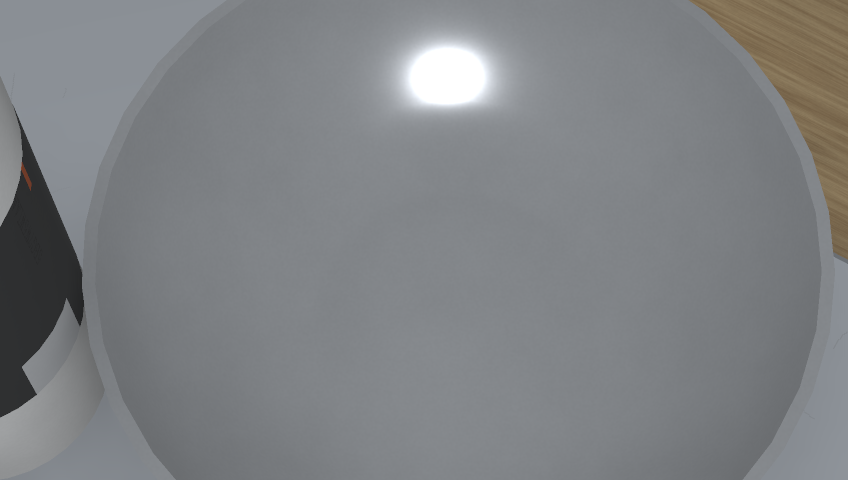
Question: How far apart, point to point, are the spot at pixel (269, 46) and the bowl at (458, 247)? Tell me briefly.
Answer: About 6.8 centimetres apart.

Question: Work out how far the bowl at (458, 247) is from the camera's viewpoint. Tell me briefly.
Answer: Around 51.2 centimetres.

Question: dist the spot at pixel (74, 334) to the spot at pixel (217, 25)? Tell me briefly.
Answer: Roughly 8.2 centimetres in a straight line.

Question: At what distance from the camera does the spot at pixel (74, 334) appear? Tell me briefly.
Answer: Close to 46.2 centimetres.

